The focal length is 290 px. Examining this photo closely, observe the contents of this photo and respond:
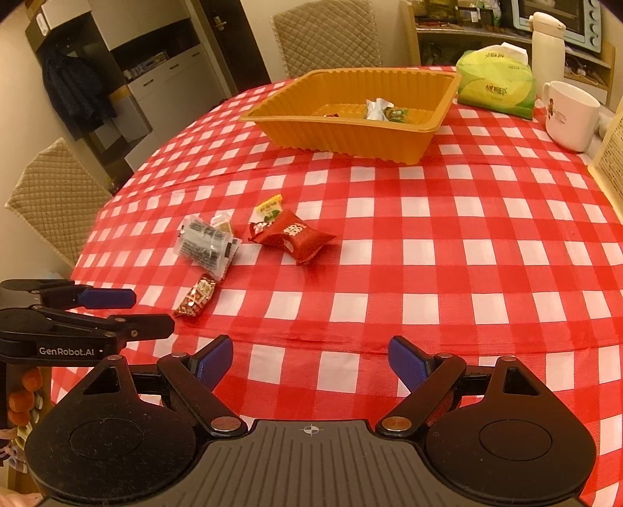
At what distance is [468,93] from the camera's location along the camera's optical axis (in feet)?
1.150

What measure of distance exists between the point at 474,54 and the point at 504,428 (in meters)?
0.517

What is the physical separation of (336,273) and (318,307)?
3.5 centimetres

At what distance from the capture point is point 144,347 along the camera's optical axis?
0.250m

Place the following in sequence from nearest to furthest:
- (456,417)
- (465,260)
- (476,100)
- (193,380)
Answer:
(456,417)
(193,380)
(465,260)
(476,100)

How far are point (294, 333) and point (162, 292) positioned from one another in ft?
0.549

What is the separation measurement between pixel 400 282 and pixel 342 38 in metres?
1.187

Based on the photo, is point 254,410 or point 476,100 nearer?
point 254,410

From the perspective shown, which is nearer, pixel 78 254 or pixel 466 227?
pixel 466 227

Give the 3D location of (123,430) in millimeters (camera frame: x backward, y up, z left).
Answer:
(-47, -35, 42)

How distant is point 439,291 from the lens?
0.687 ft

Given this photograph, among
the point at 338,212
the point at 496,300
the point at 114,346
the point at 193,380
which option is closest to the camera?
the point at 193,380

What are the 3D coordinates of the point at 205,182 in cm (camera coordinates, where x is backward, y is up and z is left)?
(-39.7, 12.9, 15.7)

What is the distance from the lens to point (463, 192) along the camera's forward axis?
26.1 cm

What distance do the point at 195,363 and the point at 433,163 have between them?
31.3 centimetres

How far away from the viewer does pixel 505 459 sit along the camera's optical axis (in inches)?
1.53

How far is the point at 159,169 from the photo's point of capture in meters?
0.511

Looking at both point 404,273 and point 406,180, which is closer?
point 404,273

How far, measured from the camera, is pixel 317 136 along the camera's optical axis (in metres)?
0.337

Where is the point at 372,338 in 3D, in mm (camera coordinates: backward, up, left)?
(-200, -49, -43)

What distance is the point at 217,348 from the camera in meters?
0.114

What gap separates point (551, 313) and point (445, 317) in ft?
0.302

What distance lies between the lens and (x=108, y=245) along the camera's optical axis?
1.290ft
